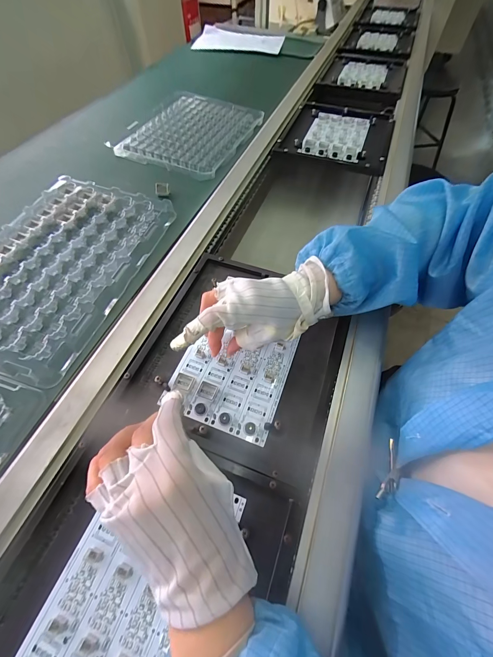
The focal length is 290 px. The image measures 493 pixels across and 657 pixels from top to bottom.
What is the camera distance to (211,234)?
48.2 cm

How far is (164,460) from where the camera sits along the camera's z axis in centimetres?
19.2

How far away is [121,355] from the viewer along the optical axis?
0.351 metres

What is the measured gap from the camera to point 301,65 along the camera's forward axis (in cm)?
100.3

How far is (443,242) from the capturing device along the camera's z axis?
1.007ft

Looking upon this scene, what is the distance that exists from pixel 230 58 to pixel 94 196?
3.041 feet

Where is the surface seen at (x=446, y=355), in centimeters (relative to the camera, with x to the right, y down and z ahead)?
(19.6, 2.7, 28.2)

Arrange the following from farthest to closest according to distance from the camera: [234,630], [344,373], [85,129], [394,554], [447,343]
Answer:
[85,129] > [344,373] > [447,343] > [394,554] > [234,630]

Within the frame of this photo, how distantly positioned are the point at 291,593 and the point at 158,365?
0.251 metres

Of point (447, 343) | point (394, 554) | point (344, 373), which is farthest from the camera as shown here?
point (344, 373)

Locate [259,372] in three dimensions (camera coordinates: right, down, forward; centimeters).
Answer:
(1.6, 5.4, 35.2)

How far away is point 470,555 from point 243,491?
0.179 metres

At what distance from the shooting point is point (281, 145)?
616mm

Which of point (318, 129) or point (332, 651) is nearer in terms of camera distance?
point (332, 651)

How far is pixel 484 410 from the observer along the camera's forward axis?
201 mm

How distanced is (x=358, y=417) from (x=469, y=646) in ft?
0.599

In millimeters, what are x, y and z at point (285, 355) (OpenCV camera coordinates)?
(50, 34, 365)

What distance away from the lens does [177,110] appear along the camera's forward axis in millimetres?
684

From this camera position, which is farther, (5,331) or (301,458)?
(5,331)

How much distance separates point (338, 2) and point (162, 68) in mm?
1241

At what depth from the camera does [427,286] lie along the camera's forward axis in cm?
34.3

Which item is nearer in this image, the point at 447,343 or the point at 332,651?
the point at 332,651

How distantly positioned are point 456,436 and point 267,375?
19.0cm
